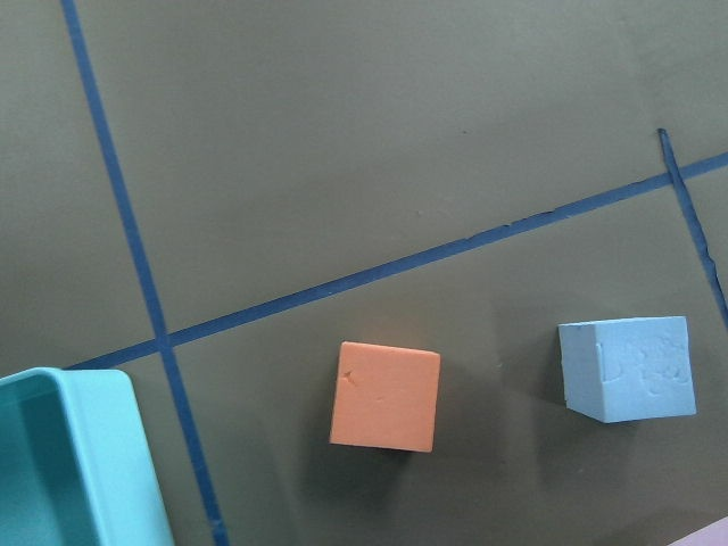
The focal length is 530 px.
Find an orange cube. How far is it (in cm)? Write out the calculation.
Position in the image: (385, 403)
Edge pixels: (380, 446), (391, 347)
Size in pixels = √((391 − 380)² + (446 − 347)²) = 100 px
True size ≈ 6.0 cm
Depth = focal length × true size / size in pixels = 530 × 6.0 / 100 = 31.8 cm
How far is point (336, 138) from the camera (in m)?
0.397
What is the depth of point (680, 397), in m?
0.325
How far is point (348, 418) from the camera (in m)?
0.323
